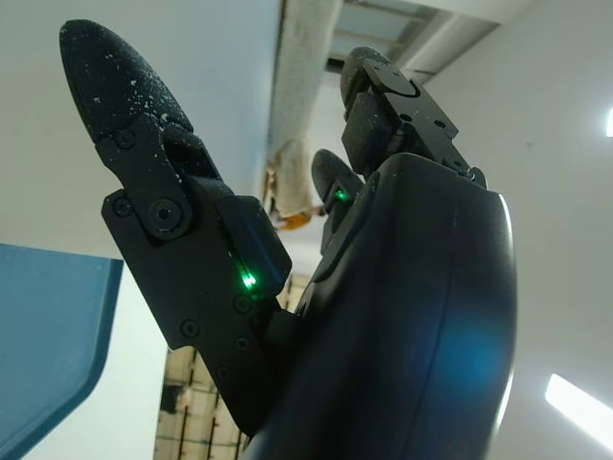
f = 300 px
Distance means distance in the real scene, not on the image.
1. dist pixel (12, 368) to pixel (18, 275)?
7.1 cm
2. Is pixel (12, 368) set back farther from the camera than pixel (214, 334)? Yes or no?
yes
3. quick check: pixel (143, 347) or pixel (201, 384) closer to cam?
pixel (143, 347)
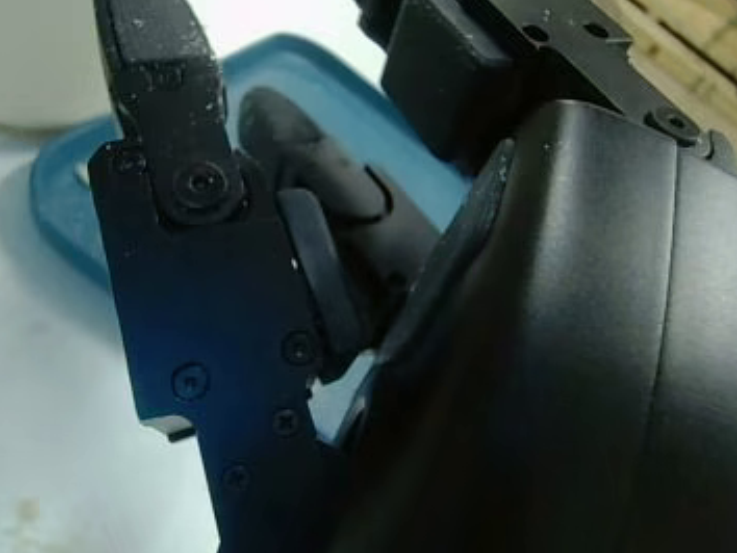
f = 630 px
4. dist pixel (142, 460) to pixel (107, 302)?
5.2 cm
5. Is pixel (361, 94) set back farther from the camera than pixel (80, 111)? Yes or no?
yes
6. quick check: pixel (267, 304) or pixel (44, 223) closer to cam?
pixel (267, 304)
